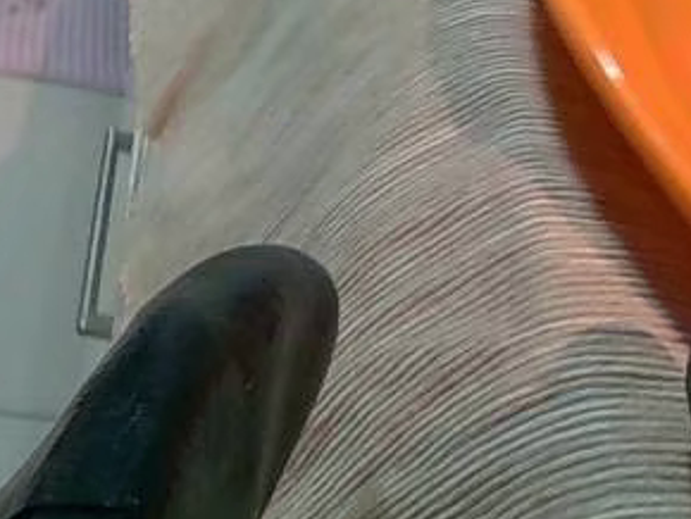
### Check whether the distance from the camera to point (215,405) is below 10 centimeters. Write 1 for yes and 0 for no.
1

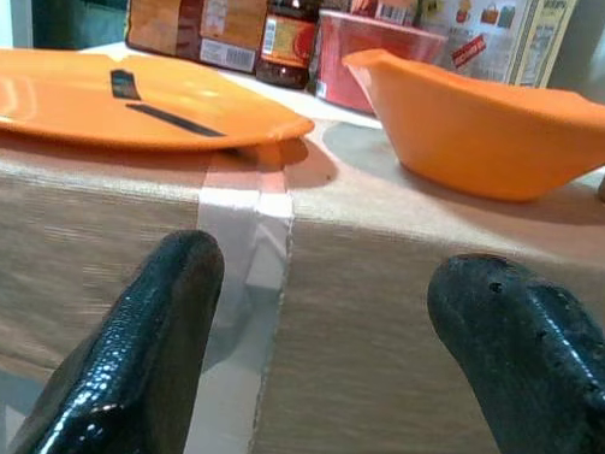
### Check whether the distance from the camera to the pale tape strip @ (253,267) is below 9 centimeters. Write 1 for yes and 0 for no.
0

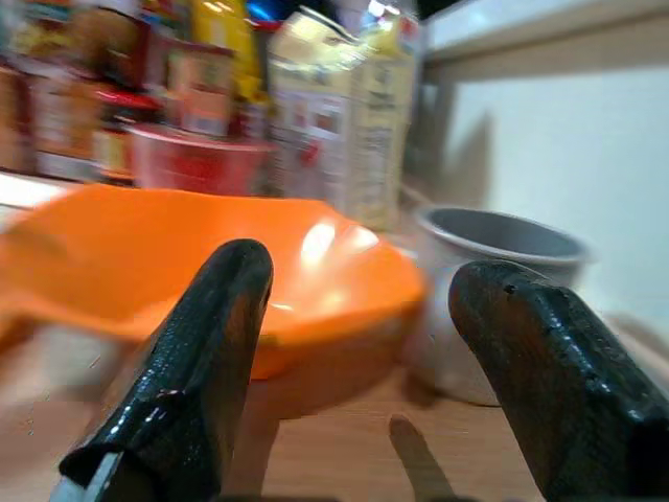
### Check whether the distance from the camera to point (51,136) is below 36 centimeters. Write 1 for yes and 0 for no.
0

